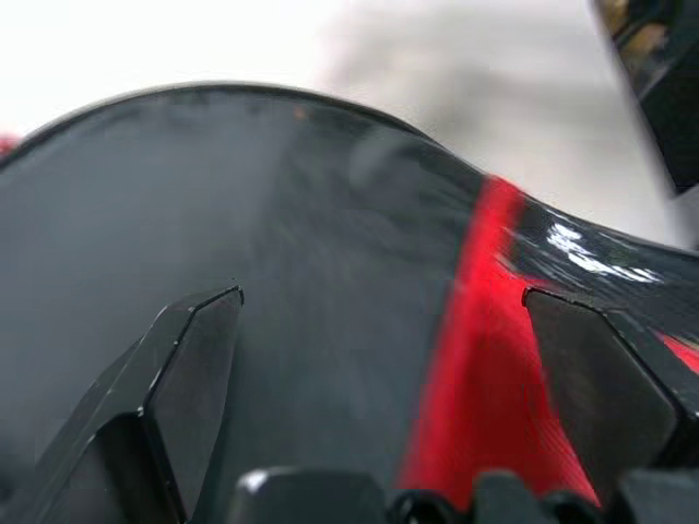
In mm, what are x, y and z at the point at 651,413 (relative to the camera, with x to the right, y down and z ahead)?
(45, 22, 63)

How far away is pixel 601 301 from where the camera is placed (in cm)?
8.3

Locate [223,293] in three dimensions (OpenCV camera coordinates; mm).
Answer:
(-26, 6, 90)

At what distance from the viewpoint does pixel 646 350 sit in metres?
0.07

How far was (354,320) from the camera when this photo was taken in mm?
124

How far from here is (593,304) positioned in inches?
3.22

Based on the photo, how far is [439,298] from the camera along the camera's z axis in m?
0.13

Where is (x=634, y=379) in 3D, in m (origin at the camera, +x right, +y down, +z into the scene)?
(0.044, 0.018, 0.067)

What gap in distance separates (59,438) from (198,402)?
0.071 feet

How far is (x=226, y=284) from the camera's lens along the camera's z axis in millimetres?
131

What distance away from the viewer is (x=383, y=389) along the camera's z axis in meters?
0.11

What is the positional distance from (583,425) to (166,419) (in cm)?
6.8

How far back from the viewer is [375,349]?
0.381ft

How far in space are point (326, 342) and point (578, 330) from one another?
0.203 ft

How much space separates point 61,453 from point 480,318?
0.09m

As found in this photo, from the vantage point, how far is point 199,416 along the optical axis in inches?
2.94

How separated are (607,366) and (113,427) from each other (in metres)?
0.08
